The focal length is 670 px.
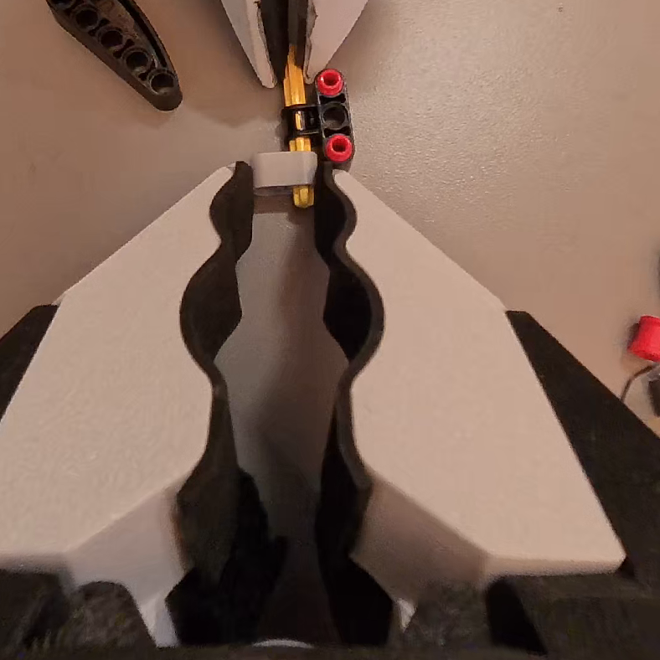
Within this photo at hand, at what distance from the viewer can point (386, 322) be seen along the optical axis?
3.64 inches

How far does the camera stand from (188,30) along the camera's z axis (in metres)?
0.153

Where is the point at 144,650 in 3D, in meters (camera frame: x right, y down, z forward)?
(-0.015, 0.024, 0.056)

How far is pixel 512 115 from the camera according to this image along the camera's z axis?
0.160 meters

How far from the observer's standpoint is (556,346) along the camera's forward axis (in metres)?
0.091

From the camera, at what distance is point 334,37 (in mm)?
140

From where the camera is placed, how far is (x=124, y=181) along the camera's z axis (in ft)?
0.485

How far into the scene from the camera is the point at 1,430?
0.246 ft

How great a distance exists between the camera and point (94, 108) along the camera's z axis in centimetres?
14.9

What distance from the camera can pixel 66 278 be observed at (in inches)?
5.69
